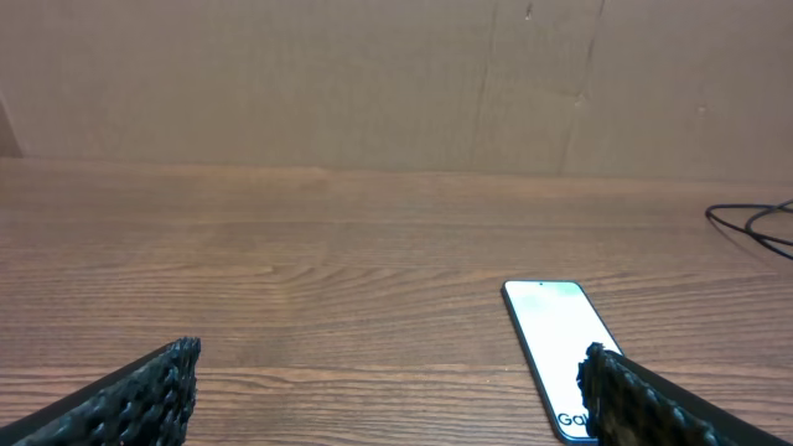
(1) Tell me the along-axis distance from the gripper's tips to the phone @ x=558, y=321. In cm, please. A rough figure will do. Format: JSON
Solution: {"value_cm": 20}
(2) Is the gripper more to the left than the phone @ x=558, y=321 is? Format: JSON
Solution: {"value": true}
